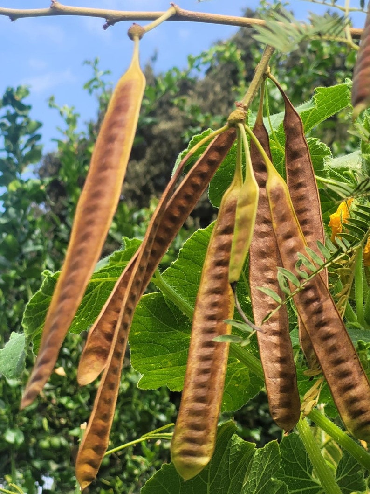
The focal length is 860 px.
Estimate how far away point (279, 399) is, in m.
0.353
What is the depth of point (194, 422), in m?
0.343
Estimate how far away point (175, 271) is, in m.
0.570
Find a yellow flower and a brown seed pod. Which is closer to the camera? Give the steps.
Yellow flower: at (339, 218), depth ≈ 49.1 cm
Brown seed pod: at (90, 219), depth ≈ 31.2 cm
Compare the depths: 31.2 < 49.1
Answer: brown seed pod
